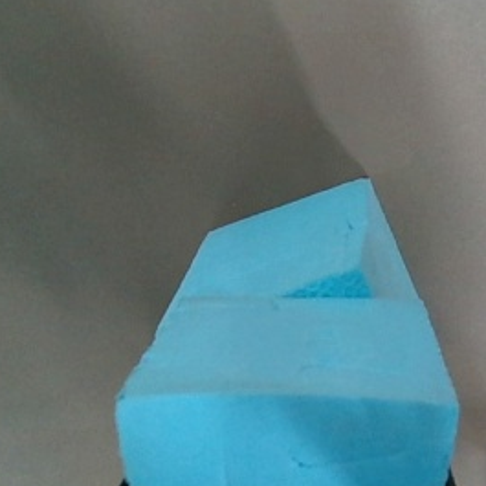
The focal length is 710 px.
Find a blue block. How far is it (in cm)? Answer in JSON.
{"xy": [288, 406], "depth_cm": 12.0}
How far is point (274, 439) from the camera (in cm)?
12.1
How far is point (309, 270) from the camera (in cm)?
18.7
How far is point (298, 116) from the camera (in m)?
0.224
